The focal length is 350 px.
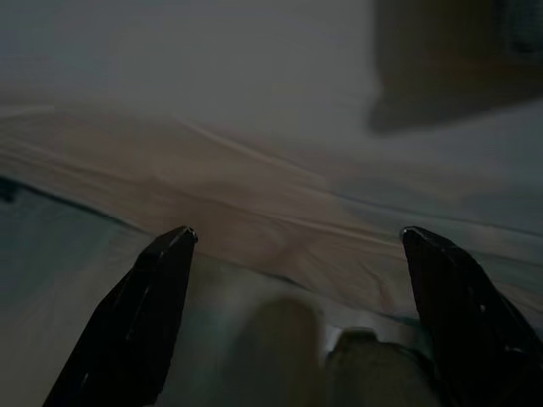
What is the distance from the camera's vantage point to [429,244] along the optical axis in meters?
0.096

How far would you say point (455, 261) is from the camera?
8.2 centimetres

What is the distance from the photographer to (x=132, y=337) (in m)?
0.067

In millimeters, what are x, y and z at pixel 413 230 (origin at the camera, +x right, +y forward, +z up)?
(44, 109, -9)

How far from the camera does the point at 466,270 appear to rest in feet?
0.263

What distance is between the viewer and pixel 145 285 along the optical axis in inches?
3.02

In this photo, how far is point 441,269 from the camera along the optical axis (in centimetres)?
8.8

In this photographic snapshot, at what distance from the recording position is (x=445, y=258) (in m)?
0.086

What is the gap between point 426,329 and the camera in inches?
3.72

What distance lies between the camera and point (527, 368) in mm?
66
